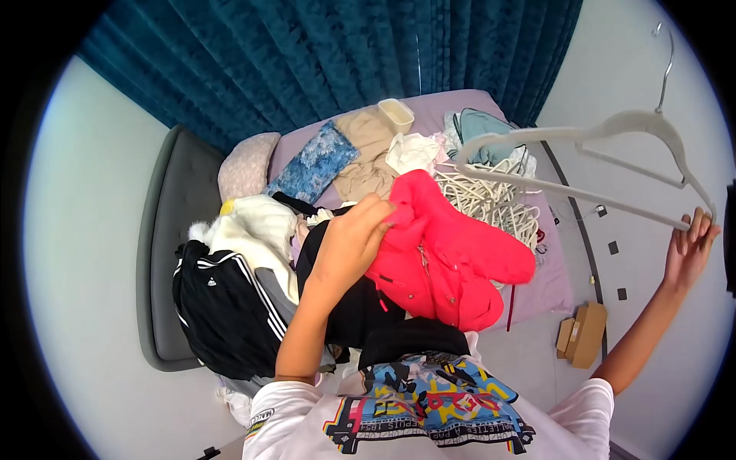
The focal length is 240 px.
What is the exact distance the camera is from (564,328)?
1.26 meters

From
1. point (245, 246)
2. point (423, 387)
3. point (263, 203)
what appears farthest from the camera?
point (263, 203)

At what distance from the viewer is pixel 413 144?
1317 millimetres

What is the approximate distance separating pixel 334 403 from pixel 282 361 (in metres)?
0.14

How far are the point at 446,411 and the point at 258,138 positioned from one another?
71.20 inches

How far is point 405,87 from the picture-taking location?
138.3 cm

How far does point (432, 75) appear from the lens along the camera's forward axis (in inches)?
50.24

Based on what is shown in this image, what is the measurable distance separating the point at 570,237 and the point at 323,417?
6.596 feet

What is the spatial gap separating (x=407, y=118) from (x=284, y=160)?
88.9cm

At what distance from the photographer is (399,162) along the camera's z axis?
1.25 m

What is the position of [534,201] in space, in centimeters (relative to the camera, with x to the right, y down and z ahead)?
(89.3, -22.1, 117.4)

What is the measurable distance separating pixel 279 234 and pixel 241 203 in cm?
35.6

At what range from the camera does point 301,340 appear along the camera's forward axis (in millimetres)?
313

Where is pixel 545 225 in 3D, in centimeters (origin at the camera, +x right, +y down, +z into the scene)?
(93.7, -7.8, 113.1)

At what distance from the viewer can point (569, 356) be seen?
1.14 m

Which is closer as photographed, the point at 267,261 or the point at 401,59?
the point at 267,261

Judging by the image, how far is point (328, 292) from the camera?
0.939ft

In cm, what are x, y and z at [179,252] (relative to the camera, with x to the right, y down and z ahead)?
(-96.0, 6.8, 80.3)

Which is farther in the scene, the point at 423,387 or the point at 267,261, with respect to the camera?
the point at 267,261

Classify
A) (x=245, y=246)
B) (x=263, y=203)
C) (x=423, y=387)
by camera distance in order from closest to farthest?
(x=423, y=387), (x=245, y=246), (x=263, y=203)

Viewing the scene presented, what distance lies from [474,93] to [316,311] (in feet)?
5.70

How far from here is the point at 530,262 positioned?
75.2cm
